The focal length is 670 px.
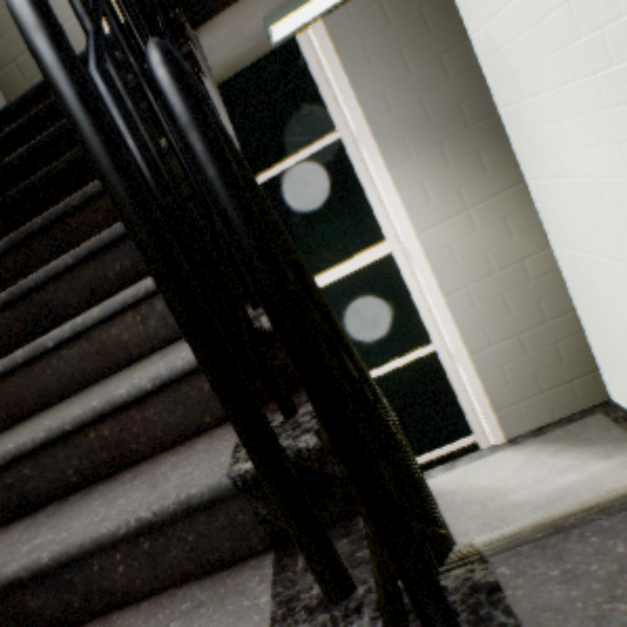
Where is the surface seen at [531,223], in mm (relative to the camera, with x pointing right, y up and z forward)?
(1451, 565, 5317)

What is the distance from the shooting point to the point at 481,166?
5243 millimetres

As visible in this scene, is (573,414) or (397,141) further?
(573,414)

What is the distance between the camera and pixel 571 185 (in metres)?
4.48

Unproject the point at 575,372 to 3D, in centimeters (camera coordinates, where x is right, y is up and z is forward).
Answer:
(188, -50, 551)

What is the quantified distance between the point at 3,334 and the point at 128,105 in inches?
44.7

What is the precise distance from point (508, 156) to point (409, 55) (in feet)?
3.15

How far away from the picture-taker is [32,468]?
1454 mm

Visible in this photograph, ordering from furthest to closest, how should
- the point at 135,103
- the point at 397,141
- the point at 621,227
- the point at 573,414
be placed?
the point at 573,414 > the point at 397,141 > the point at 621,227 > the point at 135,103

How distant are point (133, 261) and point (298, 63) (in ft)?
12.0

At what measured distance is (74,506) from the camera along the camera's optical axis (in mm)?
1358

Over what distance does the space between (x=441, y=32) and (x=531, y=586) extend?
459 cm

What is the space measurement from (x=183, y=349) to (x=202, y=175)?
727mm

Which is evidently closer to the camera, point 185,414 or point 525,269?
point 185,414

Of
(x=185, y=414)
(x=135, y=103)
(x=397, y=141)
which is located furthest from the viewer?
(x=397, y=141)

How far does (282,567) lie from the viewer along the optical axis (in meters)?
1.10

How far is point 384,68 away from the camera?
511 cm

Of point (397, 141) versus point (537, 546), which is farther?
point (397, 141)

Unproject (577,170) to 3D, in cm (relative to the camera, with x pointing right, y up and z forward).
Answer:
(139, 73, 429)

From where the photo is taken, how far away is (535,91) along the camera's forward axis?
14.4 feet

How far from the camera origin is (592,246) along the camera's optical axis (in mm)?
4568

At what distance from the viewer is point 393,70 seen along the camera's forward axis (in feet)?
16.8

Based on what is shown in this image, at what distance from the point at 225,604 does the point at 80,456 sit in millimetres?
581
